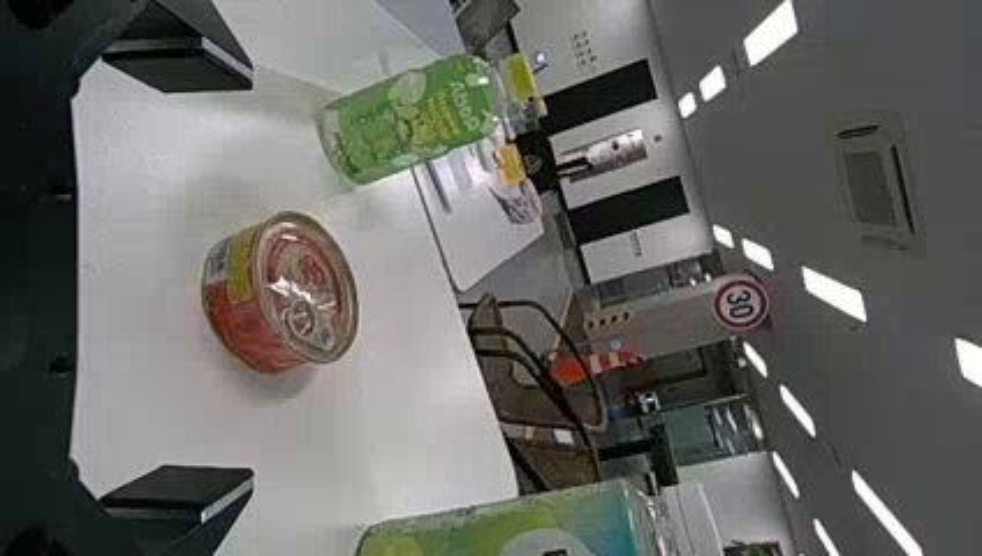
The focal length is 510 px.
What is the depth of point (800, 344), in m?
4.923
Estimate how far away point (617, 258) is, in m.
7.559
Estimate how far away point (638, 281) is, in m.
7.487
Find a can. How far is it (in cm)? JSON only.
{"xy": [276, 281], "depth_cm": 22.4}
